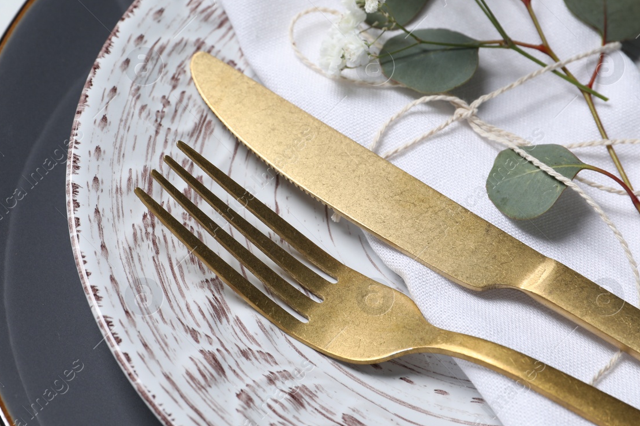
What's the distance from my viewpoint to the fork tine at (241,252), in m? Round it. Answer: The fork tine at (241,252) is at a depth of 0.20 m.
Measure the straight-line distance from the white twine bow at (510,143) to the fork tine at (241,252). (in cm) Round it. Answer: The 3D distance between the white twine bow at (510,143) and the fork tine at (241,252) comes to 7 cm.
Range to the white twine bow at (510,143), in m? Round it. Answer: The estimated depth of the white twine bow at (510,143) from the camera is 0.21 m.
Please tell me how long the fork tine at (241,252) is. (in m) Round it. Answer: The overall length of the fork tine at (241,252) works out to 0.05 m.
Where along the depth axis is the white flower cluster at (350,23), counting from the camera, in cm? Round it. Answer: The white flower cluster at (350,23) lies at roughly 21 cm from the camera.
